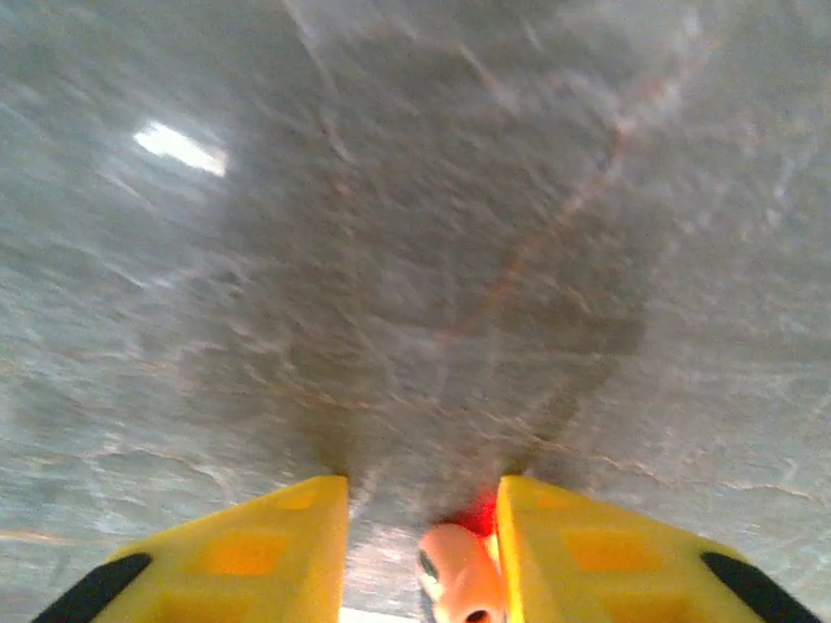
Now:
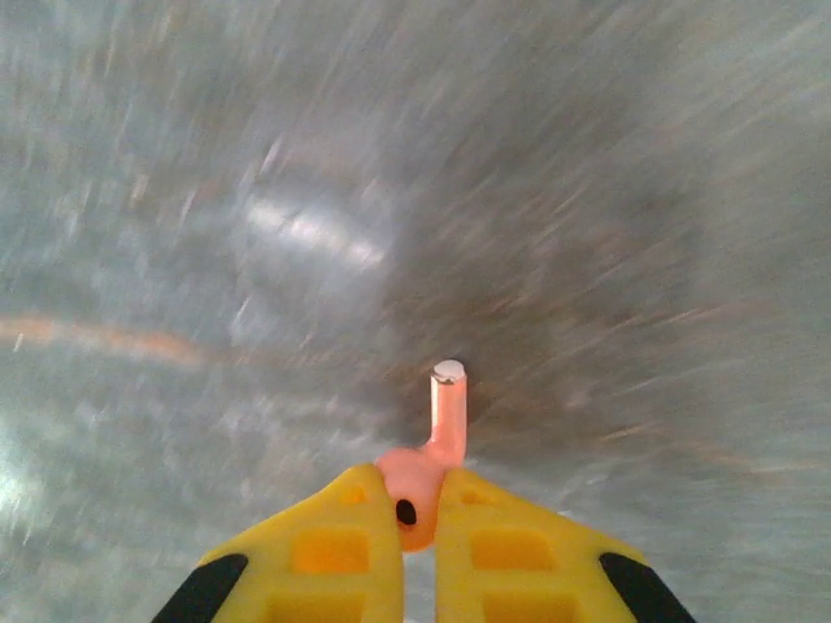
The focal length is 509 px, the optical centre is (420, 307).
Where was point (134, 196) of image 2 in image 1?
out of view
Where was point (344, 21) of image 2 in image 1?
[164, 387]
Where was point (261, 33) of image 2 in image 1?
[86, 386]
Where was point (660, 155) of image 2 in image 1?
[434, 460]
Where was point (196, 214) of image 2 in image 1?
[46, 471]
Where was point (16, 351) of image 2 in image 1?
out of view
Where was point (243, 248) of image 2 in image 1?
[98, 488]
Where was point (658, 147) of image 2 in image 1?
[433, 457]
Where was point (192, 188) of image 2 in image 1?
[38, 458]
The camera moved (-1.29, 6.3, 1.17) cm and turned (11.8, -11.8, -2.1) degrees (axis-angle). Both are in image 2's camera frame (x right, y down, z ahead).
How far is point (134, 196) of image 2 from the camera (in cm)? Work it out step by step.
In image 1: out of view, so can't triangulate
Depth ≈ 8.6 cm
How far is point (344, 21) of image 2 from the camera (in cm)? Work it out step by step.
In image 1: (164, 387)
Lens distortion: small
Corrected for the turn = (164, 387) rotated by (-11.8, 11.8, 2.1) degrees = (271, 481)
Disparity in y = 481 - 21 = 460 px
Pixels from centre = 481 - 307 = 174 px
Depth = (focal length × move down - pixels from centre × move ahead) / disparity = (509 × 6.3 - 174 × 1.17) / 460 = (3206.7 - 203.58) / 460 = 3003.12 / 460 = 6.5 cm
